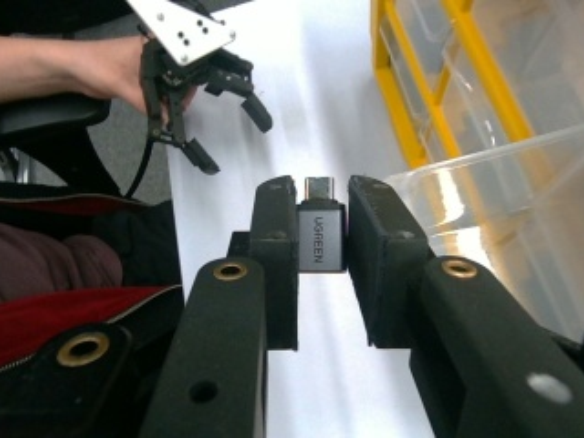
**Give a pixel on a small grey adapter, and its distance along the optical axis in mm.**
322,239, 96 millimeters

